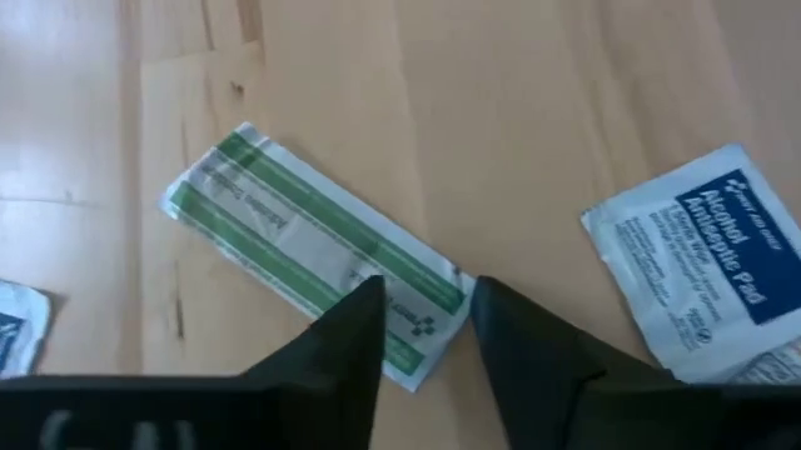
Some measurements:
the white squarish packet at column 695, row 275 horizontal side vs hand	right
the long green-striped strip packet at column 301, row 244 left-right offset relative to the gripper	left by 39 millimeters
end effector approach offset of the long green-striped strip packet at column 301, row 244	11 millimeters
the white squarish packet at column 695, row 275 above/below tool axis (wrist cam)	up by 9 millimeters
